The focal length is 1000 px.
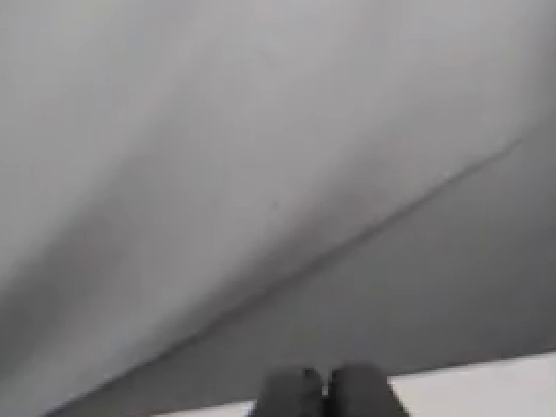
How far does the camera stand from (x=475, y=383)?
69.8cm

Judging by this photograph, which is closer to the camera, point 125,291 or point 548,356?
point 548,356

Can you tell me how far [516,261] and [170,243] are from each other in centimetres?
34.5

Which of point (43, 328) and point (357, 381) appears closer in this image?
point (357, 381)

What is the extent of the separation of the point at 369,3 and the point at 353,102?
0.290ft

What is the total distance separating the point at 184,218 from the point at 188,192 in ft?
0.085

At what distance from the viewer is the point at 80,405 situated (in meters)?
0.935

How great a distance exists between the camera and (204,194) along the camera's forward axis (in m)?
0.887

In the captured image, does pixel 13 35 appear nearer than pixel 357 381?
No

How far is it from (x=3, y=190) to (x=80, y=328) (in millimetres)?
153

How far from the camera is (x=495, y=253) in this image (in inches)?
38.58

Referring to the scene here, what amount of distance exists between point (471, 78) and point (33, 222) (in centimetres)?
40.7

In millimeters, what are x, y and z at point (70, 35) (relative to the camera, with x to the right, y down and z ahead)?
(-165, -138, 807)

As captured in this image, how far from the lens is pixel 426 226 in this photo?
0.952m

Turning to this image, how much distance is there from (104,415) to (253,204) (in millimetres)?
253

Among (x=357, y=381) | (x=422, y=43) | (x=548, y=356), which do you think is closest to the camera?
(x=357, y=381)

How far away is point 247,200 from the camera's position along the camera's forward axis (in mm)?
900

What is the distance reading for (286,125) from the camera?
2.887 feet

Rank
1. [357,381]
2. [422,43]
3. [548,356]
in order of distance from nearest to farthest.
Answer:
[357,381]
[548,356]
[422,43]

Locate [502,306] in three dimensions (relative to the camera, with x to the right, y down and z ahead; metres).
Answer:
(0.226, 0.099, 1.003)

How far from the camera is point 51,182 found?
850mm

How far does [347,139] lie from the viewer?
898mm

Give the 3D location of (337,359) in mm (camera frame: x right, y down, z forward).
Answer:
(59, 150, 993)
